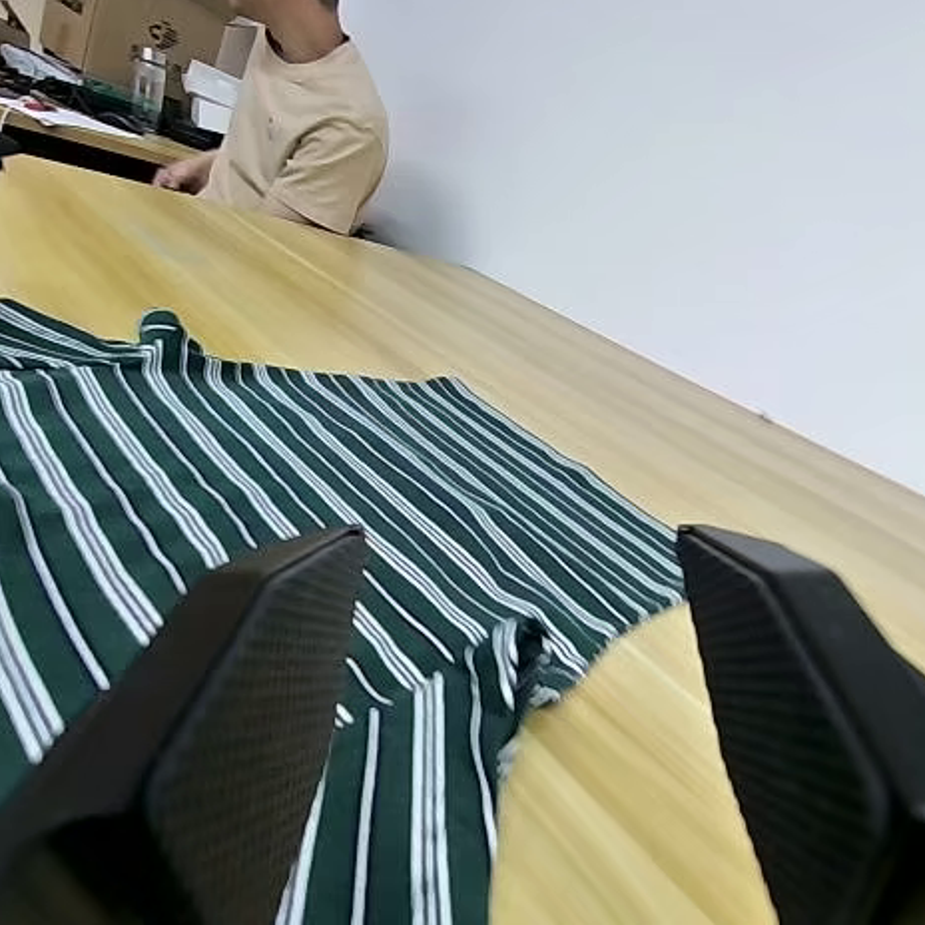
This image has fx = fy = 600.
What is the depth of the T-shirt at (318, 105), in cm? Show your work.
Real size ≈ 26.1 cm
Edges: (284, 206), (337, 49)
Size in pixels = sqrt((337 - 284)^2 + (206 - 49)^2) = 166 px
Depth = focal length * real size / size in pixels = 600 * 26.1 / 166 = 94.3 cm
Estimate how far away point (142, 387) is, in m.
0.333
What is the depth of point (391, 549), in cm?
28.7
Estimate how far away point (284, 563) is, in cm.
7.8
